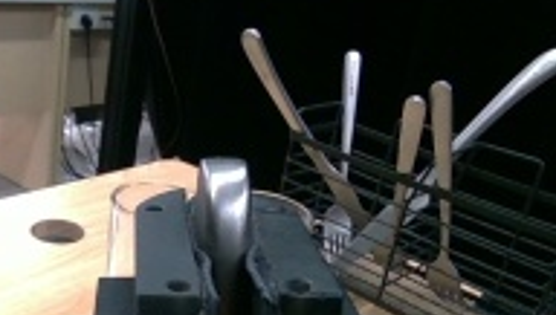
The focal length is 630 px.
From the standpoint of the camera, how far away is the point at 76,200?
0.61 m

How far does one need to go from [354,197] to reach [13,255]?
0.28 m

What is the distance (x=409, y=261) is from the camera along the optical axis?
0.57 m

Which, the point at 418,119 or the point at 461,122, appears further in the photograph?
the point at 461,122

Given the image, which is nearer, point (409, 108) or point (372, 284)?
point (409, 108)

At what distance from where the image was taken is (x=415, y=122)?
42.2 centimetres

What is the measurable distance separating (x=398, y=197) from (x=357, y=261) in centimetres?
8.5

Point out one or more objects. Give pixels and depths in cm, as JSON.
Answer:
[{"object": "spoon", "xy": [218, 212], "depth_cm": 9.3}]

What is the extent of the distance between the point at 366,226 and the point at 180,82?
1215mm

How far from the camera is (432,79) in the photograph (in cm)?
133.7

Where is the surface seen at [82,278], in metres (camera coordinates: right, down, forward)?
(-0.155, 0.096, 0.477)

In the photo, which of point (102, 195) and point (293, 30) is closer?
point (102, 195)

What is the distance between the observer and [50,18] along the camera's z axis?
6.248 feet

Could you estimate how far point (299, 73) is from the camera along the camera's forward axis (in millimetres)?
1505

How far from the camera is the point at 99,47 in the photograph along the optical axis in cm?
208.2

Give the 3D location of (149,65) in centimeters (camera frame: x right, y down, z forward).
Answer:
(-34.7, -24.8, 167.9)

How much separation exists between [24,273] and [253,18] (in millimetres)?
1166

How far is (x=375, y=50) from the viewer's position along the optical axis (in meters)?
1.39
